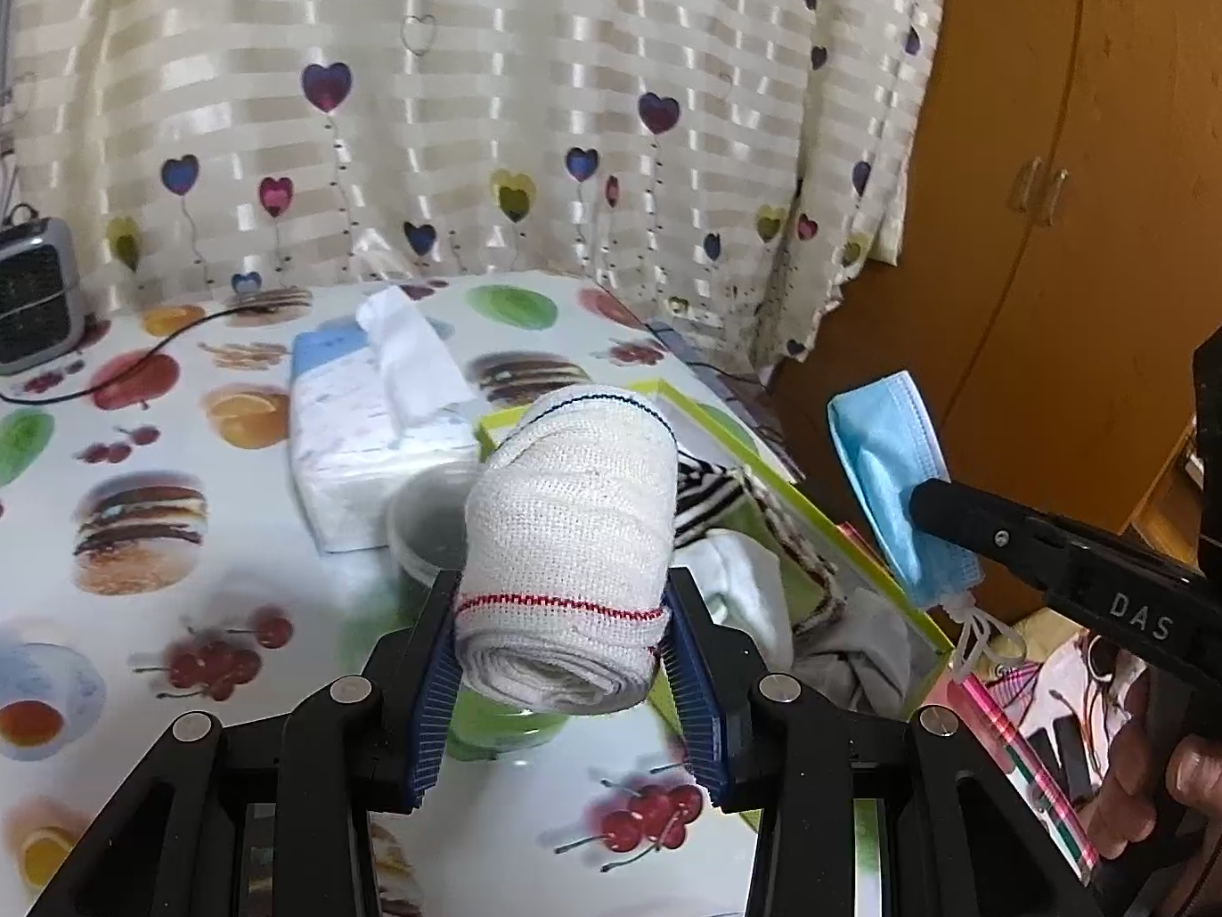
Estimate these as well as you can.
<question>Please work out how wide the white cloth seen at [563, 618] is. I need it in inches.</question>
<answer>1.6</answer>
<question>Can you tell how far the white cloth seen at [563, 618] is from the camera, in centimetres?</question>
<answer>9.1</answer>
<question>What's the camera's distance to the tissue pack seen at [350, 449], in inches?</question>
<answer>9.6</answer>
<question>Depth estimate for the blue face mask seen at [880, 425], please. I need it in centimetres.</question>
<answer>16.9</answer>
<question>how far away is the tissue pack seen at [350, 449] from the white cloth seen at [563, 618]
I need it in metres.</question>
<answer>0.183</answer>
